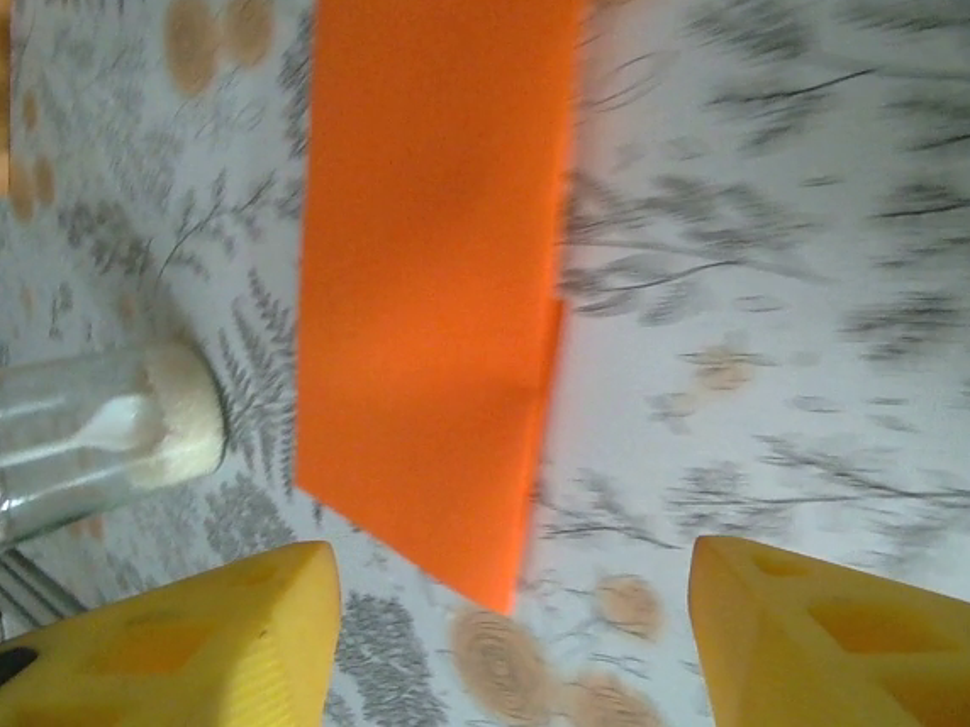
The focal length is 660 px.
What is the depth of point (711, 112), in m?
0.139
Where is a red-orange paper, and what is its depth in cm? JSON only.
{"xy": [451, 11], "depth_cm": 16.4}
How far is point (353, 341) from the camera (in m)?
0.206
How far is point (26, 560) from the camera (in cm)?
51.1
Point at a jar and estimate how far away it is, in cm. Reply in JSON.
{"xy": [66, 439], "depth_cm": 23.9}
